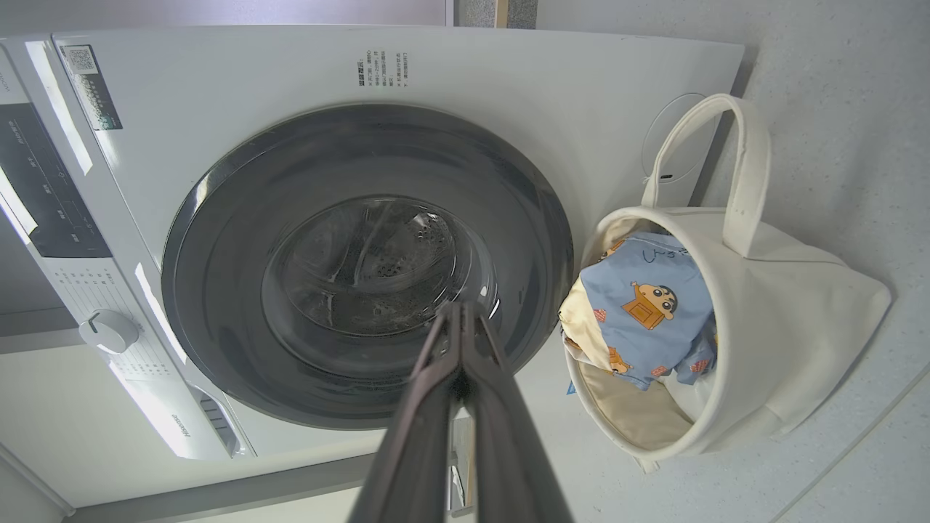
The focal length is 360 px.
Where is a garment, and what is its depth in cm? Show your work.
Location: (644, 285)
Edge pixels: (628, 237), (670, 369)
Size in the image = sqrt((670 - 628)**2 + (369 - 237)**2) = 139 px
Real size ~ 15.6 cm
Distance = focal length * real size / size in the image = 360 * 15.6 / 139 = 40.4 cm
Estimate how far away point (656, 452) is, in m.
0.378
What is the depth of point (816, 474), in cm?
39.1
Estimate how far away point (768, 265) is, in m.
0.298
